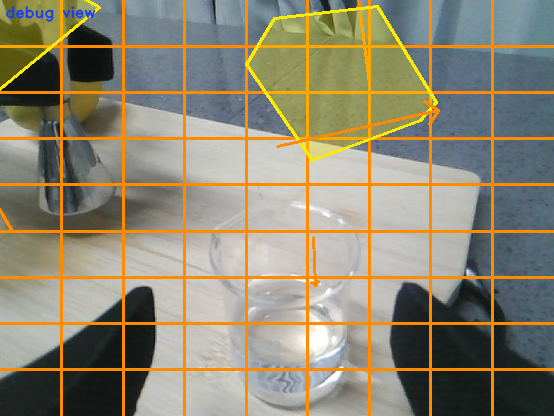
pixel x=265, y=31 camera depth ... 63.5 centimeters.
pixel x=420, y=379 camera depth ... 10.0 centimeters.
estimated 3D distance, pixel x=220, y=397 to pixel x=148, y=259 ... 8.7 centimeters.
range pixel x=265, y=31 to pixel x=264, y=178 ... 42.8 centimeters.
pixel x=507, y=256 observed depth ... 23.6 centimeters.
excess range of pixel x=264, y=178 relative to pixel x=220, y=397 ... 12.4 centimeters.
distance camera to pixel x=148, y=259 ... 21.7 centimeters.
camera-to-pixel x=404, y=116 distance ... 38.8 centimeters.
